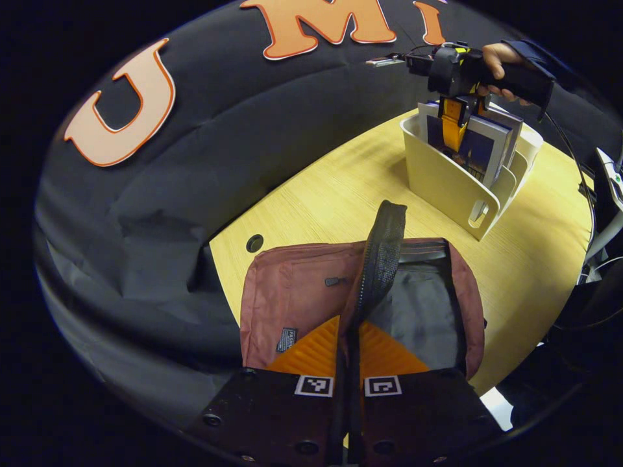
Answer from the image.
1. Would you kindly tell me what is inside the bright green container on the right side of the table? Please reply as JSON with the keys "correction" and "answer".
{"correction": "The container on the right side of the table is white or cream, not bright green.", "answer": "It appears to hold books."}
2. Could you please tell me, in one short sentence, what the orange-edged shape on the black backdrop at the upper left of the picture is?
It is a large letter U.
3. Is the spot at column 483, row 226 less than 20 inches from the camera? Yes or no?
Yes
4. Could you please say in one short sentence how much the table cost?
I'm sorry, but the table's price can't be told from this photo.
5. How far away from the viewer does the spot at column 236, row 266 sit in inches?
20.5 inches
